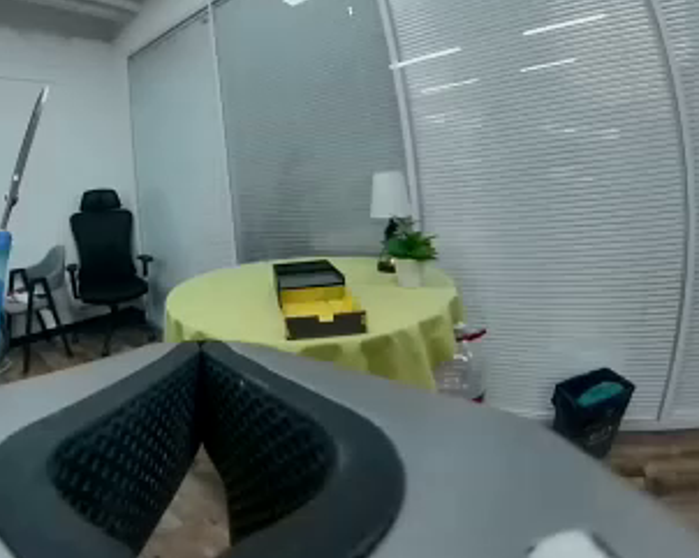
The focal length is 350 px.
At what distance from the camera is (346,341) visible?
869 millimetres

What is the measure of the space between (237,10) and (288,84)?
0.664 meters

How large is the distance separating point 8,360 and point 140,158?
187.1cm

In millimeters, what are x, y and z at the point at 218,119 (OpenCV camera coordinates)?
(-774, -980, 1923)

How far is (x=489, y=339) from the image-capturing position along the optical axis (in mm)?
1672

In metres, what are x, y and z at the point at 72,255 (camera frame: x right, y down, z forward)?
(-2.131, -0.048, 2.225)

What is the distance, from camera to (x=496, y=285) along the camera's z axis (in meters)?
1.601

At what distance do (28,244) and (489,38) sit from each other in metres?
3.134

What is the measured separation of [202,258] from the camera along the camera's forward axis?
227.9cm

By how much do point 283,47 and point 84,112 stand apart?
185.7 cm

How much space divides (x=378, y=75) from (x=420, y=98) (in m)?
0.230

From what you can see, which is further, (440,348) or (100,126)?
(100,126)

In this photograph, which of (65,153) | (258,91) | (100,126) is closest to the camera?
(258,91)

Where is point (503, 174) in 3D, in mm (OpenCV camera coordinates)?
(646, -383, 1461)

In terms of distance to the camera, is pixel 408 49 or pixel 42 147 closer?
pixel 408 49

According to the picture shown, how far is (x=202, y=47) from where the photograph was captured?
5.956 ft

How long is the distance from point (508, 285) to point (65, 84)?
3248 mm

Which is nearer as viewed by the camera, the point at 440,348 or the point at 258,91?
the point at 440,348

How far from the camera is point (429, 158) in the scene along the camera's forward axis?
1.555 meters

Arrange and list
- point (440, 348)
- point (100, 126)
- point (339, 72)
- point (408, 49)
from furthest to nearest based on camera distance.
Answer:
point (100, 126) → point (339, 72) → point (408, 49) → point (440, 348)

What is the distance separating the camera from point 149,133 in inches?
88.05

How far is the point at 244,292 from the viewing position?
1.242m

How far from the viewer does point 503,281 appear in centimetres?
158.4
